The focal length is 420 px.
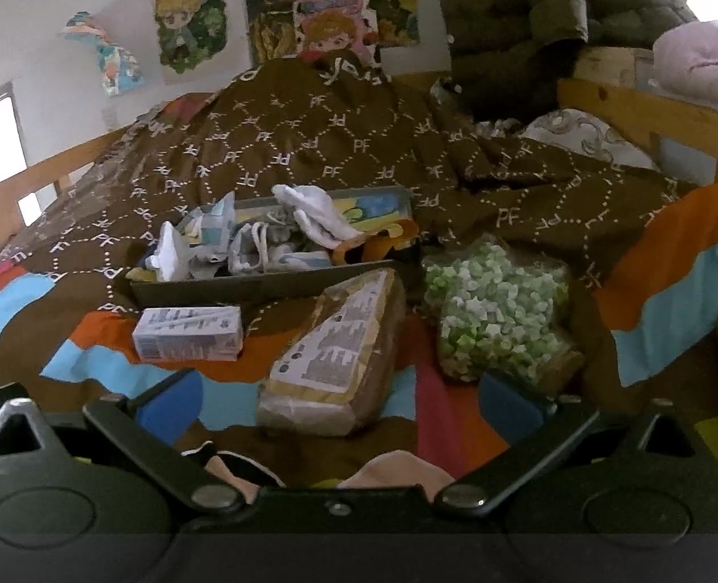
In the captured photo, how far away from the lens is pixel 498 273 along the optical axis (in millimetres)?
340

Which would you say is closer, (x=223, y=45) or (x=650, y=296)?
(x=650, y=296)

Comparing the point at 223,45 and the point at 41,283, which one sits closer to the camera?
the point at 41,283

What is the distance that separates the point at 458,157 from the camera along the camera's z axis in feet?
2.128

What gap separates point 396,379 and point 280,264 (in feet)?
0.706

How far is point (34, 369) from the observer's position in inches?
15.17

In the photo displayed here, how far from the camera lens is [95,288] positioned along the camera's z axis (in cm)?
52.6

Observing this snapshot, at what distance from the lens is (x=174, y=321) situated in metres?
0.466

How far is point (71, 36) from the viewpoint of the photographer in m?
0.951

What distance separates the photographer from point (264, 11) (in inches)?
42.85

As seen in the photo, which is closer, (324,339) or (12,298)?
(324,339)

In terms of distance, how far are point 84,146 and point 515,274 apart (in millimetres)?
1083

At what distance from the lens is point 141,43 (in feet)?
3.698

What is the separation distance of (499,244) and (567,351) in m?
0.127

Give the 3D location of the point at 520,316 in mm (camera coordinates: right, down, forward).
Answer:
(125, 20, 310)

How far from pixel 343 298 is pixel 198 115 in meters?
0.741

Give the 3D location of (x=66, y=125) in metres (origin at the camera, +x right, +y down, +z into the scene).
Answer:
(-1.143, -0.643, 1.270)

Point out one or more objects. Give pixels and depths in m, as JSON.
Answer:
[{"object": "white carton", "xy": [188, 334], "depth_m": 0.451}, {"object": "grey tray", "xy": [255, 285], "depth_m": 0.500}]
